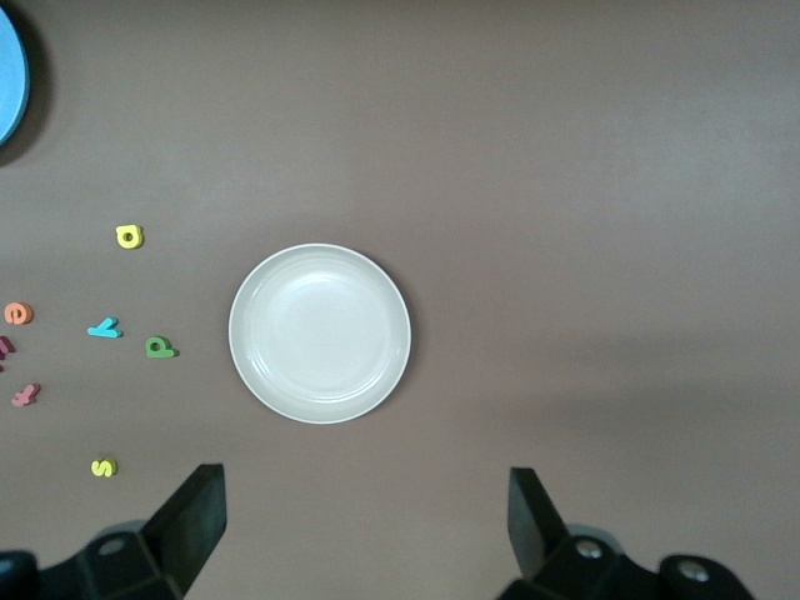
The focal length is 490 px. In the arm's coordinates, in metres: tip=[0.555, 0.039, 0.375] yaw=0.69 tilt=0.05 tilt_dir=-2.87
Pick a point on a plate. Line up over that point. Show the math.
Plate: pixel (320, 324)
Going straight down, the gripper lands at: (406, 326)
Offset right in the picture ≈ -0.097 m
Offset up in the picture ≈ 0.001 m
Picture right, in the arm's axes = (cos(yaw), sin(yaw)) = (cos(0.69), sin(0.69)) = (0.771, 0.637)
Picture up, in the arm's axes = (-sin(yaw), cos(yaw)) = (-0.637, 0.771)
Move = offset right · picture right + offset up · picture up = -0.097 · (0.771, 0.637) + 0.001 · (-0.637, 0.771) = (-0.075, -0.061) m
Target = tip + move = (0.555, 0.039) + (-0.075, -0.061) = (0.480, -0.022) m
Distance to move = √((-0.075)² + (-0.061)²) = 0.097 m
Lined up before moving (within 0.02 m)? 0.097 ≥ 0.02, so no
